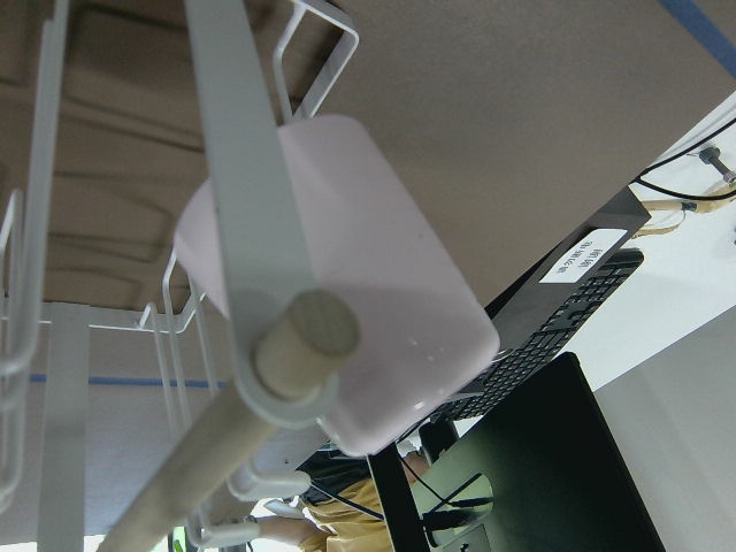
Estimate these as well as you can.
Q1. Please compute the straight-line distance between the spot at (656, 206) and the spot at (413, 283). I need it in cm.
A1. 55 cm

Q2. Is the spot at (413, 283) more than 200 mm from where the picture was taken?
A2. no

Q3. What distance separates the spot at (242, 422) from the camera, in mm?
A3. 96 mm

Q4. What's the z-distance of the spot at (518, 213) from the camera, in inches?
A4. 14 in

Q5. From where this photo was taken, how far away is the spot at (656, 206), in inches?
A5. 23 in

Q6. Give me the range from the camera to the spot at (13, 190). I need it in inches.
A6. 10 in

